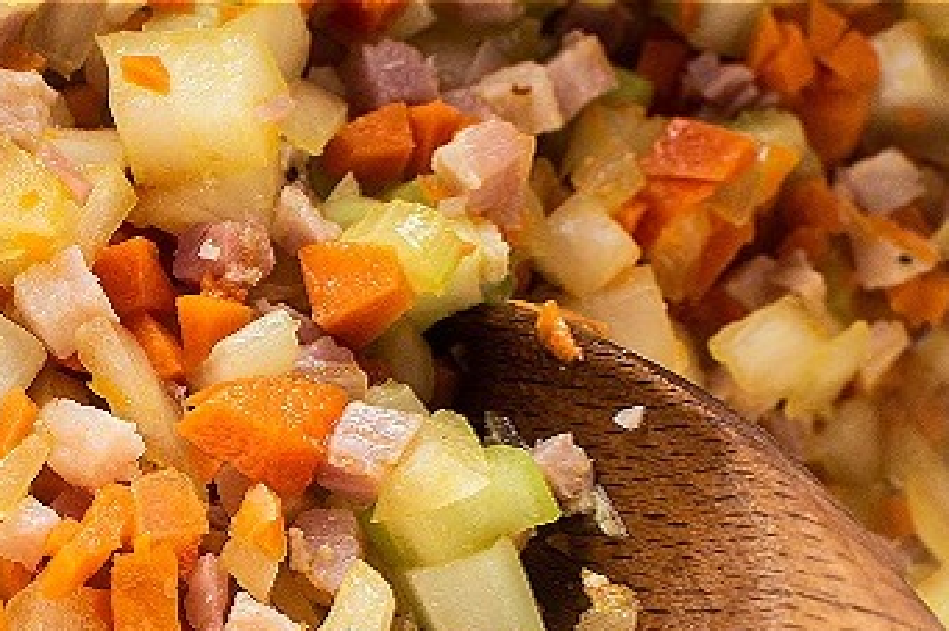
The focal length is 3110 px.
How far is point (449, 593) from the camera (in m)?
0.285
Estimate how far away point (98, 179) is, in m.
0.285
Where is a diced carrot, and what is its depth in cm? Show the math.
Pixel: (265, 426)
Edge pixels: (182, 421), (329, 432)
Apparent span = √((329 - 182)² + (432 - 421)²) = 147 px
Physical span ≈ 1.3 cm
Distance from the camera = focal length · physical span / apparent span = 3110 · 1.3 / 147 = 27.5 cm
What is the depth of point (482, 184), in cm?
29.9
